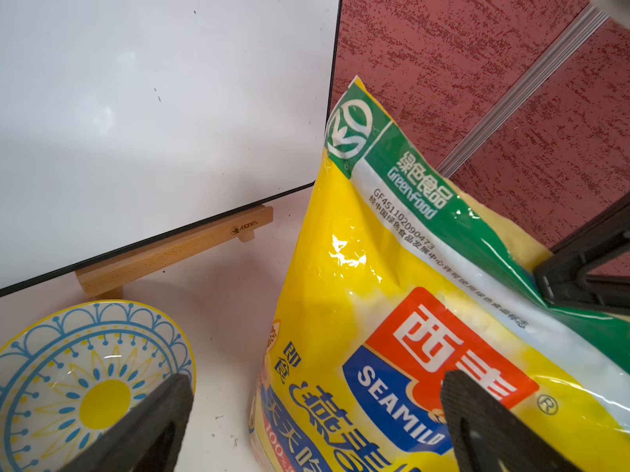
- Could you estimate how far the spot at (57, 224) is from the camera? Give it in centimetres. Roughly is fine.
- roughly 19 centimetres
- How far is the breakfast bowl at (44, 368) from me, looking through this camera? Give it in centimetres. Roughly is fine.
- roughly 19 centimetres
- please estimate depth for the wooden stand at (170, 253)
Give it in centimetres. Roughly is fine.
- roughly 25 centimetres
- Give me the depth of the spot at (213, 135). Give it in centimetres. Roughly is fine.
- roughly 25 centimetres
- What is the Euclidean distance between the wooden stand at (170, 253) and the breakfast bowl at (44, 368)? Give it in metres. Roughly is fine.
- roughly 0.11 metres
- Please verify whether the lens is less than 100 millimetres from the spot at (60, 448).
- no
